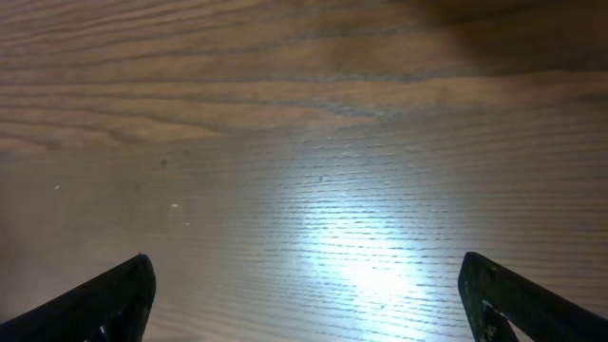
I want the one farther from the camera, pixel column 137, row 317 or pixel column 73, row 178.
Pixel column 73, row 178.

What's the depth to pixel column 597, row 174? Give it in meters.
0.155 m.

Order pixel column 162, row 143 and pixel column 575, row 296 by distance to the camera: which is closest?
Pixel column 575, row 296.

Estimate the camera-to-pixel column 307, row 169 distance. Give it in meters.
0.203 m.

